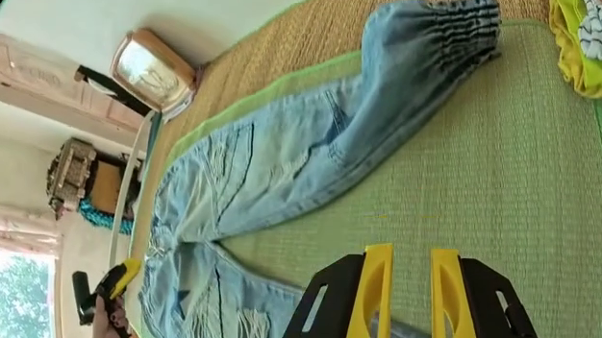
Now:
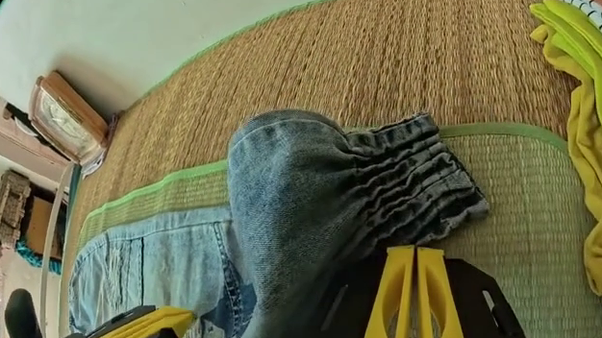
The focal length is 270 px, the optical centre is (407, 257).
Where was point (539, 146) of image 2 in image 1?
[532, 27]
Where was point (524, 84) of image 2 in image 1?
[524, 1]
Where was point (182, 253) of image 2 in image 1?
[295, 117]
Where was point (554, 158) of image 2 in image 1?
[541, 31]
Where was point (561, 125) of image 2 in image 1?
[546, 18]
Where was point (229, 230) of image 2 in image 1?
[338, 92]
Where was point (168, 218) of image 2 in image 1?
[283, 100]
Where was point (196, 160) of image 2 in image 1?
[304, 65]
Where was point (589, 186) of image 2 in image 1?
[558, 35]
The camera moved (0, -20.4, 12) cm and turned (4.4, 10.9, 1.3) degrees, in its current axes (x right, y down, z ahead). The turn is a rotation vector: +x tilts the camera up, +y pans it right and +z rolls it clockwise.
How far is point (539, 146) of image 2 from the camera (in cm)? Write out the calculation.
Match in image 1: (532, 27)
Lens distortion: too large to triangulate
Depth ≈ 19.6 cm
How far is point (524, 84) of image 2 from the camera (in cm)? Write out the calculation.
Match in image 1: (524, 1)
Lens distortion: too large to triangulate
Depth ≈ 20.9 cm
